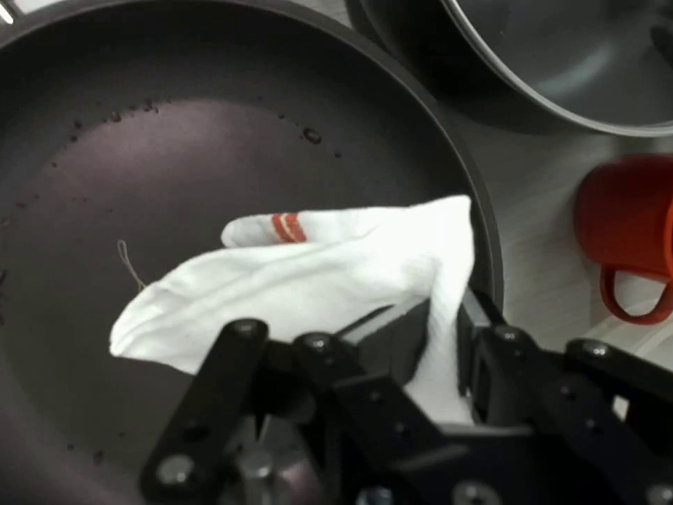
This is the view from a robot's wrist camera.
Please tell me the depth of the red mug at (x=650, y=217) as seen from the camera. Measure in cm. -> approx. 27.8 centimeters
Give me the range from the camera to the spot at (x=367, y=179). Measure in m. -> approx. 0.299 meters
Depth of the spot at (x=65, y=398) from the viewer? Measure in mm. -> approx. 294 millimeters
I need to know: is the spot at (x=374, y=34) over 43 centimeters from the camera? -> nope
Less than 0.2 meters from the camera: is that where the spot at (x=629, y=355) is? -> yep
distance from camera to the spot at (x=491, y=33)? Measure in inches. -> approx. 12.0 inches
